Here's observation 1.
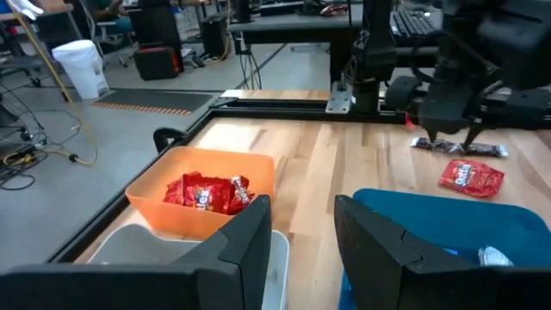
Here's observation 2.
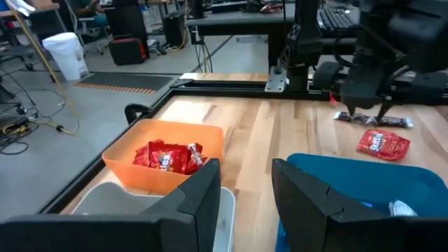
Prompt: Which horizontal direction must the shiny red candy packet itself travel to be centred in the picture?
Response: Left.

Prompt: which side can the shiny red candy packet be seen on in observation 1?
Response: Right.

